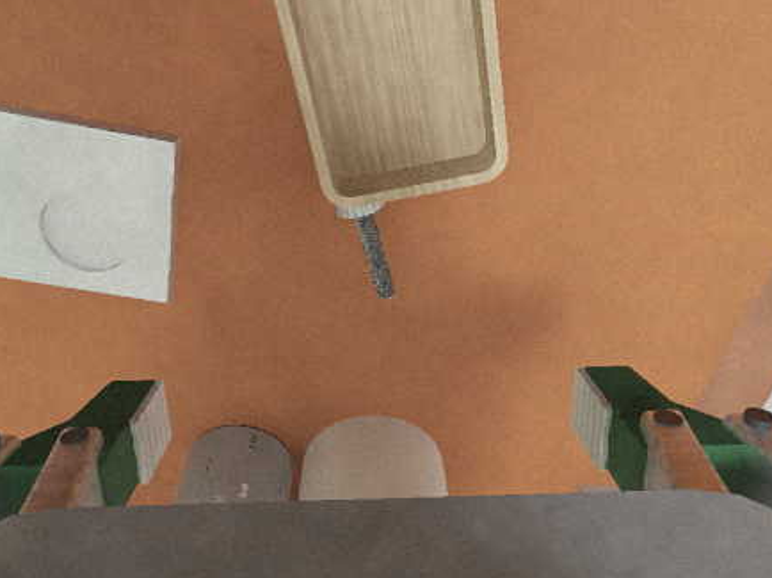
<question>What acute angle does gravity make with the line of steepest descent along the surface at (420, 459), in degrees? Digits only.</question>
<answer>0</answer>
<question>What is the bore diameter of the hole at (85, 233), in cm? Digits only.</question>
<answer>3.6</answer>
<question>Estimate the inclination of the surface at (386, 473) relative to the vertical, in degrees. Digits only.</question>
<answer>0</answer>
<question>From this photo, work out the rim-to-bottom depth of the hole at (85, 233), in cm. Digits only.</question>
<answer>0.4</answer>
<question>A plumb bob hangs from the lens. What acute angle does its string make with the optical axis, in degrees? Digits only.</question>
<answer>31</answer>
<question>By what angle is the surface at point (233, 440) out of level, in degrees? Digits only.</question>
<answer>90</answer>
